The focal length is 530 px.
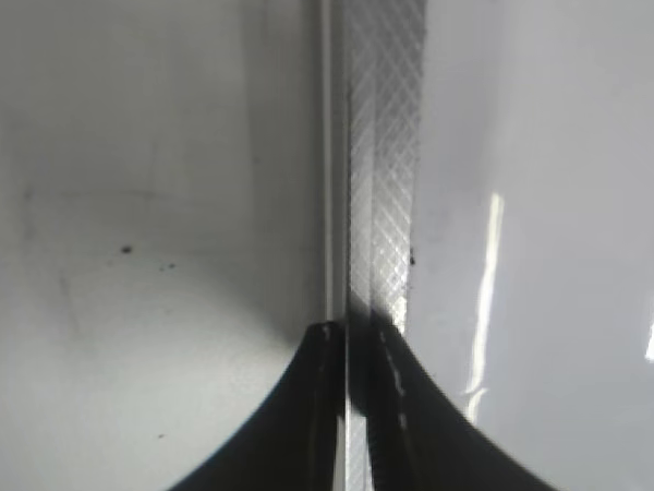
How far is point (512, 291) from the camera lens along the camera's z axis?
135mm

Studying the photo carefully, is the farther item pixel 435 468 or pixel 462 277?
pixel 462 277

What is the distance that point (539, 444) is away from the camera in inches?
6.50

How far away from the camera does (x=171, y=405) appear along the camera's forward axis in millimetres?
120

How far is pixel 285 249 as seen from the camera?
0.365 ft

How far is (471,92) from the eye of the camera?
0.356 feet

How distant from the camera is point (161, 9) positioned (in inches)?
3.43

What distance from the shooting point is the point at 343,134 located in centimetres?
10.1

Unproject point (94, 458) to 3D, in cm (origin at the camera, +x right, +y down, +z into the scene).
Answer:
(-5.0, 4.6, 12.0)

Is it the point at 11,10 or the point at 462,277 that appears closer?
the point at 11,10

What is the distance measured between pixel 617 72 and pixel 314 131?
0.231ft

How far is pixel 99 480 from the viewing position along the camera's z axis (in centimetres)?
12.2

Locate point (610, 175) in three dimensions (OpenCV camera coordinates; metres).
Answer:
(0.069, -0.017, 0.129)

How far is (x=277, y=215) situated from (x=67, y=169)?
38mm

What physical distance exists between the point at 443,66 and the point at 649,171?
6.5cm

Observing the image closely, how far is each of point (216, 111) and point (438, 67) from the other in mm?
44

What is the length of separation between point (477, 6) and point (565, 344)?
95 mm

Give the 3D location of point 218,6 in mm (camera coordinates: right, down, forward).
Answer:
(-18, -40, 89)

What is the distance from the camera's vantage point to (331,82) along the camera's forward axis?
0.324 feet

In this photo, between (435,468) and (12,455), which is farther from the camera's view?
(12,455)

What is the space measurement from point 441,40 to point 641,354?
117 mm
